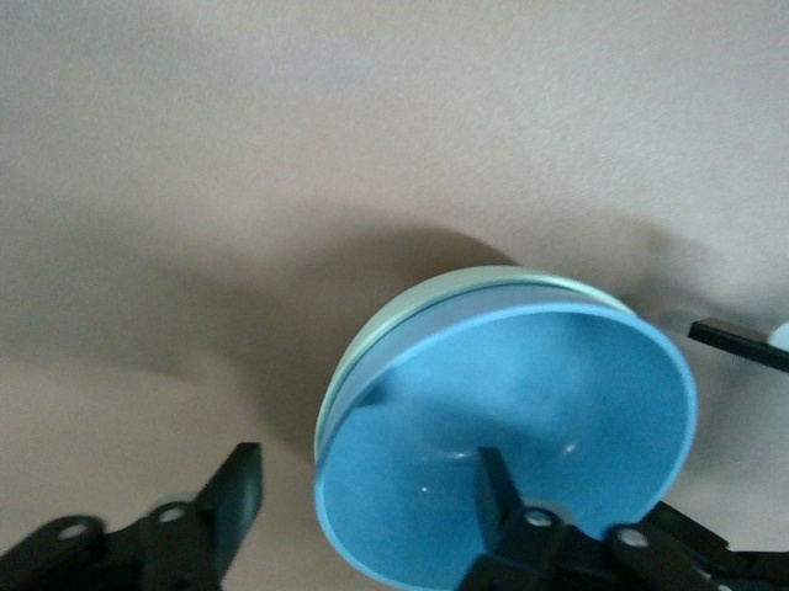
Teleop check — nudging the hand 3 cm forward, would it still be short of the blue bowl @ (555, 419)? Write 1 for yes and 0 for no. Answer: 1
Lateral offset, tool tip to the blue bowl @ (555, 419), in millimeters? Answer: right by 81
